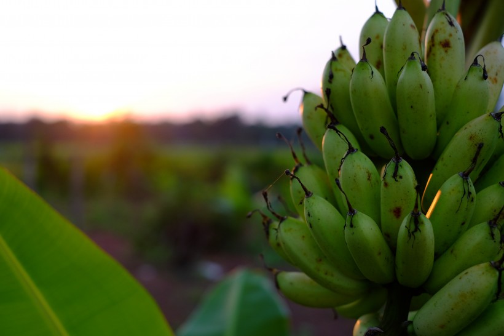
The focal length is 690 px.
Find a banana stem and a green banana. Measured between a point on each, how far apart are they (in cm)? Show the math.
Banana stem: pixel (396, 310), depth: about 68.3 cm
Green banana: pixel (395, 194), depth: about 66.3 cm
Difference in the image plane: about 11.6 cm
Depth difference = 68.3 - 66.3 = 2.0 cm
Straight-line distance = sqrt(difference in the image plane^2 + depth difference^2) = sqrt(11.6^2 + 2.0^2) = 11.8 cm
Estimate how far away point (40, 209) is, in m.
0.79
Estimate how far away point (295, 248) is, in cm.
71.8
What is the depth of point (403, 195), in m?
0.66
